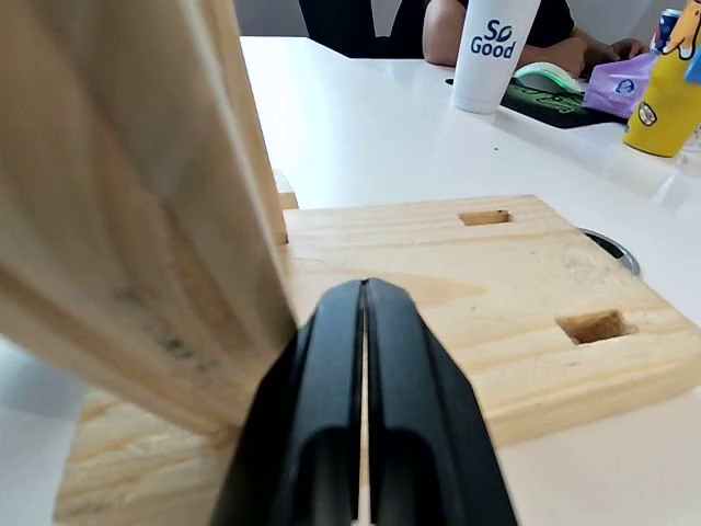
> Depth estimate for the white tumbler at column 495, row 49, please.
Roughly 41.1 cm from the viewpoint.
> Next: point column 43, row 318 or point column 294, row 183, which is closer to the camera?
The nearer one is point column 43, row 318.
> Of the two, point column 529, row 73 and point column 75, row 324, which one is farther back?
The farther one is point column 529, row 73.
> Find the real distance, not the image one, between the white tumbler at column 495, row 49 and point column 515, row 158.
Approximately 17.5 cm.
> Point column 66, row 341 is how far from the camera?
Somewhere near 6.5 cm.
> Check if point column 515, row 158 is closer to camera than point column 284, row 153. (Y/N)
N
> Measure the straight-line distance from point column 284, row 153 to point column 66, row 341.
~25.8 cm
